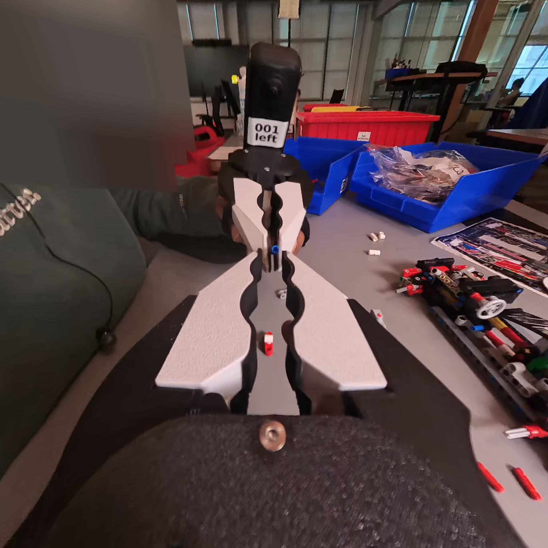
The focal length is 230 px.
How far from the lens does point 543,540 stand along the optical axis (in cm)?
13.1

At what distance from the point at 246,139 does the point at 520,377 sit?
1.063 ft

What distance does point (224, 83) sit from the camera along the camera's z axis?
3.42 m

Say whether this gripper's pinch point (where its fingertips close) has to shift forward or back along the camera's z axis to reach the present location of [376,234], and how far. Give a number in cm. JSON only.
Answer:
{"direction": "forward", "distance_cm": 26.1}

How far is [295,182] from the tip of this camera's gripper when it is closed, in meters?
0.10

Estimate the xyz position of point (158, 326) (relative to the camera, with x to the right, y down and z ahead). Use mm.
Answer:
(-41, 18, 81)

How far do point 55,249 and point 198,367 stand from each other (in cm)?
21.9

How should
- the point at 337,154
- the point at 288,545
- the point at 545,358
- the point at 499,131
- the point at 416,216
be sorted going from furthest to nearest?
the point at 499,131, the point at 337,154, the point at 416,216, the point at 545,358, the point at 288,545

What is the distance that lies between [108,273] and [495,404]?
38.0 cm

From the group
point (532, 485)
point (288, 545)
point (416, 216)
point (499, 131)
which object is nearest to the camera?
point (288, 545)

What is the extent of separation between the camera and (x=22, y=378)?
0.17 meters

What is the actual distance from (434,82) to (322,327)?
3669 millimetres

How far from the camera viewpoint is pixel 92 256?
0.23m

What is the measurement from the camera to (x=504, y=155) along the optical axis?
489 millimetres

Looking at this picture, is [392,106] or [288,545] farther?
[392,106]

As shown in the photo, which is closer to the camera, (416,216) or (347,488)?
(347,488)

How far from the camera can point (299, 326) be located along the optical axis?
0.08 meters

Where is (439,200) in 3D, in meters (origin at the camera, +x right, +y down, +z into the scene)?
(0.311, -0.138, 0.433)

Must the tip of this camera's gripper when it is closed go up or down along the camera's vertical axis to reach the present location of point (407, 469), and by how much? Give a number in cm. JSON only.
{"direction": "down", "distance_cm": 5.2}

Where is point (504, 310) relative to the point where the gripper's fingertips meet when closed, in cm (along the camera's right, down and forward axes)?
(21.3, 4.8, 6.0)

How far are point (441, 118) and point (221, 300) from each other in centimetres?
359.7

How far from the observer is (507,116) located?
10.231 ft

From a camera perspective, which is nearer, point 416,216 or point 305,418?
point 305,418

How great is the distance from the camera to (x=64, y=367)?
194 mm

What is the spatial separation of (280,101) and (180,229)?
0.797 feet

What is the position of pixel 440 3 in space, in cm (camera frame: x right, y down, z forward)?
(323.1, -524.1, 446.1)

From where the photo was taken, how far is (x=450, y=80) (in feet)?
7.91
